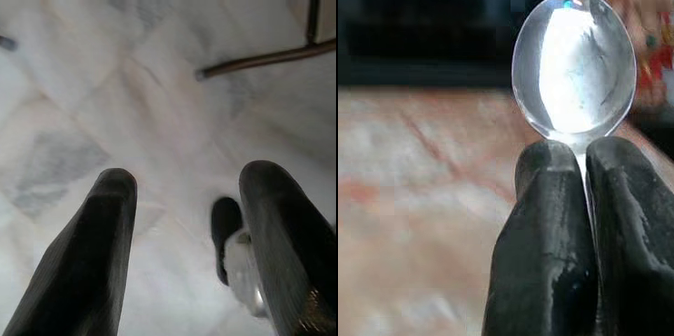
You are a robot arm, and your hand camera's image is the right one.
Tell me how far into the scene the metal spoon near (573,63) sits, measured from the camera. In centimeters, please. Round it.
12 cm.

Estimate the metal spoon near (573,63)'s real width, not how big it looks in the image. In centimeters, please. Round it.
4 cm.

